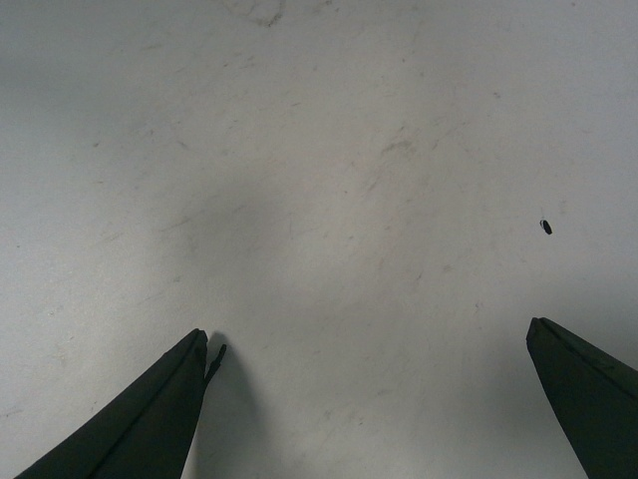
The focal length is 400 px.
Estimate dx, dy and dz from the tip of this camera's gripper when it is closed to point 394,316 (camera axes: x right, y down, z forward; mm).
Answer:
(13, -2, 10)

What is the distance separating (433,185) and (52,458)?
0.360 feet

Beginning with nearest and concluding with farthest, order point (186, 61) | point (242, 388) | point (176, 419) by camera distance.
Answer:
1. point (176, 419)
2. point (242, 388)
3. point (186, 61)

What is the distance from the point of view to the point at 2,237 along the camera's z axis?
0.348 feet

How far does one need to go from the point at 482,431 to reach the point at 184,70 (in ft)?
0.443

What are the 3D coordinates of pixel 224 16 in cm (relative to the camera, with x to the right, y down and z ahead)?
(-3.1, -7.4, 12.8)

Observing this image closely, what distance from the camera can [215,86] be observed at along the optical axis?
121 millimetres

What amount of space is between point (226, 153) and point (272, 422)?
0.248 ft

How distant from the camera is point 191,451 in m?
0.098

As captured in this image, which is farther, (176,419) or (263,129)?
(263,129)

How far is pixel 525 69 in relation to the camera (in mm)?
135

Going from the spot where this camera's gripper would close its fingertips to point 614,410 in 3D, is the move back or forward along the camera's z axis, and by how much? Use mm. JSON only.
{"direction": "back", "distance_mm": 27}

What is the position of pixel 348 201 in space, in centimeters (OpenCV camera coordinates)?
(0.8, -1.3, 11.7)

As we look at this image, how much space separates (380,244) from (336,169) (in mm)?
26

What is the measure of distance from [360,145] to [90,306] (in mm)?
89

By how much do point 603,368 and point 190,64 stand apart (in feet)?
0.435

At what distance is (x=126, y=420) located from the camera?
0.068m

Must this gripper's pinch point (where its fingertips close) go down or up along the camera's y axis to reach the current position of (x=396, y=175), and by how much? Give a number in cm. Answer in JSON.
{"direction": "up", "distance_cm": 4.3}

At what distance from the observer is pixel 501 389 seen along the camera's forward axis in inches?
4.24

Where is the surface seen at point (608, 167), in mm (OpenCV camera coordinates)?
(94, -25, 128)

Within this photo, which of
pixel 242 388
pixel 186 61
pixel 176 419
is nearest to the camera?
pixel 176 419

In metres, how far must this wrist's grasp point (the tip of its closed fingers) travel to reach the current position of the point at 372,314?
0.012

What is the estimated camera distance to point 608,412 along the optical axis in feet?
0.245

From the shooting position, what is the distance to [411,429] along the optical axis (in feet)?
0.342

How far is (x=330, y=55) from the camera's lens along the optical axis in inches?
5.05

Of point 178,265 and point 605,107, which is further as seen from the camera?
point 605,107

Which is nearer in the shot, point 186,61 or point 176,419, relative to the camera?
point 176,419
